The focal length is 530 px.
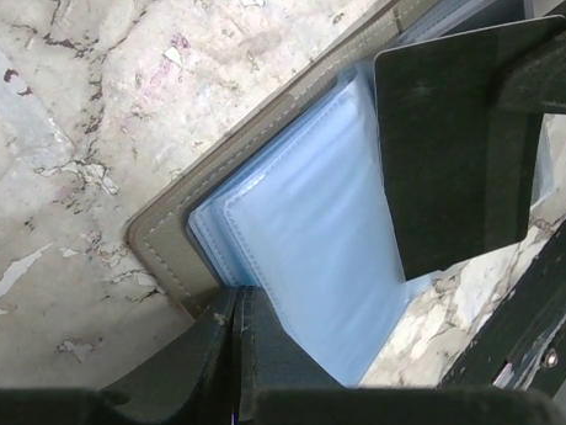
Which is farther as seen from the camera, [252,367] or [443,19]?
[443,19]

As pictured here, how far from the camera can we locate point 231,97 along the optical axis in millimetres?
138

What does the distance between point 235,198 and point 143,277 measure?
0.03 m

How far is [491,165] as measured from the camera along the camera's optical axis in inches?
6.97

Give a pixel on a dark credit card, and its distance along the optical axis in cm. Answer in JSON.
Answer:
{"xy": [446, 158], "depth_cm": 17.3}

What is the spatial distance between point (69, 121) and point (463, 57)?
0.11 meters

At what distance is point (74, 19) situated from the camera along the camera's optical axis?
109mm

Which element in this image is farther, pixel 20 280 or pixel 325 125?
pixel 325 125

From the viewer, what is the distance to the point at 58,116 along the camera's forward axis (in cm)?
11.2

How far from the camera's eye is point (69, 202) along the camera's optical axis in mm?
118

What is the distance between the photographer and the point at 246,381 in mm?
82

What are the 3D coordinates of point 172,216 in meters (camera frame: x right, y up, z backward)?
(-0.028, -0.001, -0.135)

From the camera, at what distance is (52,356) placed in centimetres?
12.3

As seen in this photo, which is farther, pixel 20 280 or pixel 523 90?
pixel 523 90

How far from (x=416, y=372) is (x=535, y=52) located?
0.14m

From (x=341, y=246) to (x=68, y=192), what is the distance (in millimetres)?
84

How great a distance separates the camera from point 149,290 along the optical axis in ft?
0.45

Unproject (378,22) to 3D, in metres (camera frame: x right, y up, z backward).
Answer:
(0.029, 0.058, -0.166)
